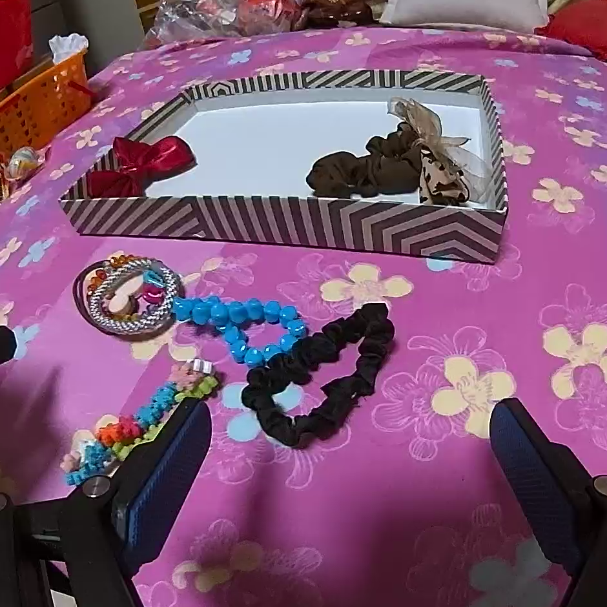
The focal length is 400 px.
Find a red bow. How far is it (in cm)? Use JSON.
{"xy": [145, 163], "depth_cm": 30.8}
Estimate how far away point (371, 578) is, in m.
0.118
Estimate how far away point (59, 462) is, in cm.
15.5
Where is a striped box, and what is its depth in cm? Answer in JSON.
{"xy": [457, 233], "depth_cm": 19.9}
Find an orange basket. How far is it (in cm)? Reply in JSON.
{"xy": [37, 111], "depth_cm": 46.4}
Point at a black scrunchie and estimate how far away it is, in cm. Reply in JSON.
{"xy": [371, 323], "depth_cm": 17.1}
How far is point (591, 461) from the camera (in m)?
0.133
